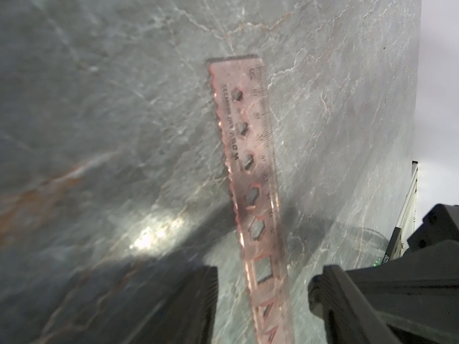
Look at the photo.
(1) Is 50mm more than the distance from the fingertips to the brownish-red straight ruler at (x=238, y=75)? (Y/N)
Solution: N.
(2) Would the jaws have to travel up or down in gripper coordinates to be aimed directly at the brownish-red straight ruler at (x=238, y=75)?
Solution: Up.
